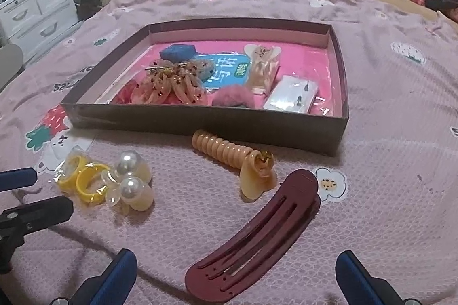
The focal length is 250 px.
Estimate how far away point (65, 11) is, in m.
0.974
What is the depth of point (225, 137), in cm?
20.9
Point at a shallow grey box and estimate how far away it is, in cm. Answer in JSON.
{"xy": [206, 120], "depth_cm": 19.8}
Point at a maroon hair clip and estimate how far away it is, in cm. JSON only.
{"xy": [257, 237], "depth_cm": 15.6}
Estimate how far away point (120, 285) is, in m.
0.091
